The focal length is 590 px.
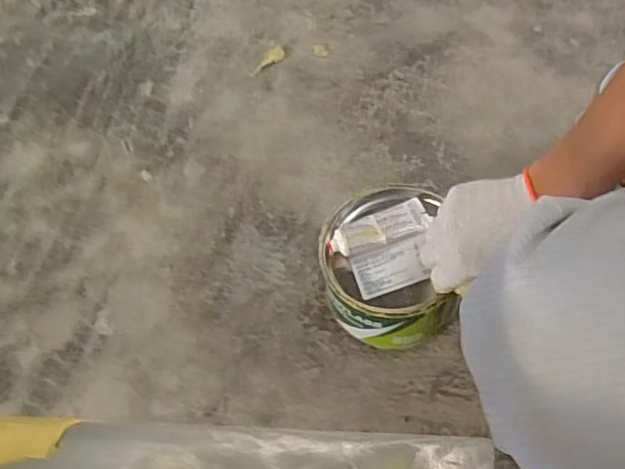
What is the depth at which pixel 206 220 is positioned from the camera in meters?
0.754

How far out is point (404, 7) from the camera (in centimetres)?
90.1

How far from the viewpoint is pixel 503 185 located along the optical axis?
19.45 inches

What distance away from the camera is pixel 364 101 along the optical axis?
0.820 m

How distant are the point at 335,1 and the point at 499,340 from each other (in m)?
0.763

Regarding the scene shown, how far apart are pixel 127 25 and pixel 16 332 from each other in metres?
0.504

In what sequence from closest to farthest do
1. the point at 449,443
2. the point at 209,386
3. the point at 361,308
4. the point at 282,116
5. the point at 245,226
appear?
the point at 449,443, the point at 361,308, the point at 209,386, the point at 245,226, the point at 282,116

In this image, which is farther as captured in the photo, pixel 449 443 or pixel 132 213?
pixel 132 213

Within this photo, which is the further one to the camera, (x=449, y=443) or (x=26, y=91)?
(x=26, y=91)

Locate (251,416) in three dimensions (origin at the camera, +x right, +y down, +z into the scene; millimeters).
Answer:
(-64, 194, 631)

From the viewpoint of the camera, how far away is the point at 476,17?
87.6cm

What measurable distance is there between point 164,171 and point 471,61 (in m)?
0.457

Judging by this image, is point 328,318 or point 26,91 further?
point 26,91

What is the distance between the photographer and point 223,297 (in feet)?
2.296

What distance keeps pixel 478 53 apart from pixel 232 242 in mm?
449

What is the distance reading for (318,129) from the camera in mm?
805

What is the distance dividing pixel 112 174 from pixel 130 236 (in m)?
0.105

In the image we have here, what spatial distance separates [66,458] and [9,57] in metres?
0.882

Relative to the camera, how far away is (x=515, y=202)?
0.472m

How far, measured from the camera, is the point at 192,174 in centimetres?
79.4

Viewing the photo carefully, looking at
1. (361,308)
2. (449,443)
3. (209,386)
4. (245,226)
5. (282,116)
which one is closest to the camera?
(449,443)

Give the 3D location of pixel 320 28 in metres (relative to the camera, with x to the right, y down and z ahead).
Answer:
(0.013, -0.312, 0.898)

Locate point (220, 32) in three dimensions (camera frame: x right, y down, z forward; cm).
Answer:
(-14.0, -30.8, 91.6)
